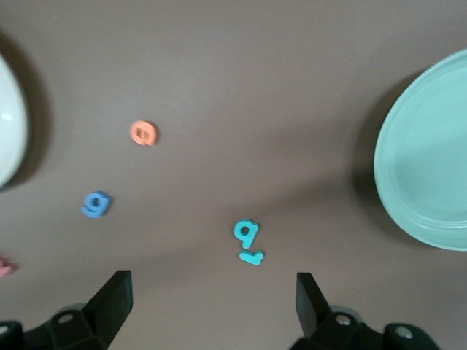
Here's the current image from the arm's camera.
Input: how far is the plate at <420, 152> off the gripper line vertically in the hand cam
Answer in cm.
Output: up 6.9 centimetres
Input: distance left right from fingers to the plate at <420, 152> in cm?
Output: right 20.2 centimetres
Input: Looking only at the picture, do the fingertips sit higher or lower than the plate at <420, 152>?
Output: lower
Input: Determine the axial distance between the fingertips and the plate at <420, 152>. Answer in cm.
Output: 13.1 centimetres
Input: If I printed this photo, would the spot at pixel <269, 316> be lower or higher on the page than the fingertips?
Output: lower
